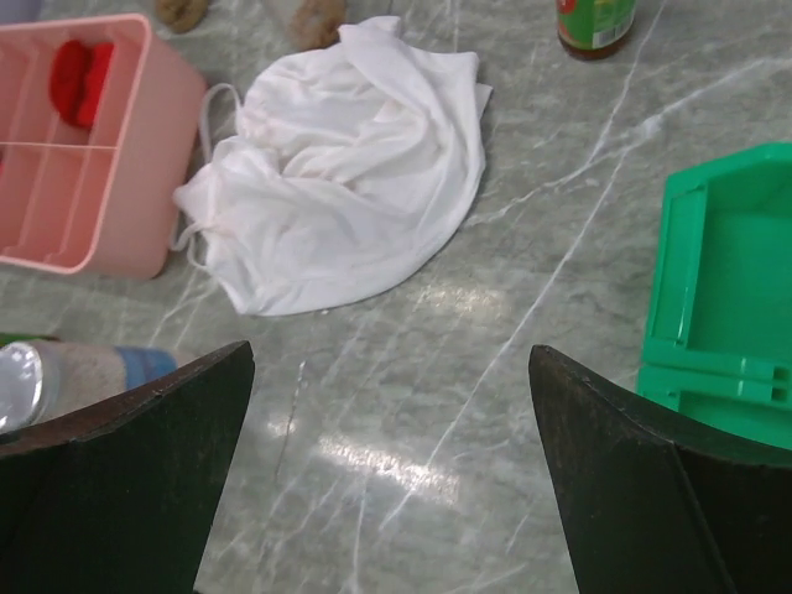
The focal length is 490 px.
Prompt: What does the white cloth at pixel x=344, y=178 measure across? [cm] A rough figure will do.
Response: My estimate is 29 cm.

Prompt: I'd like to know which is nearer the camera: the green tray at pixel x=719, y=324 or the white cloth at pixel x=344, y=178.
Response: The nearer one is the green tray.

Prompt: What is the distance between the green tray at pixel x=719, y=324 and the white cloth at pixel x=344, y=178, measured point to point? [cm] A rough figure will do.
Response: It's about 29 cm.

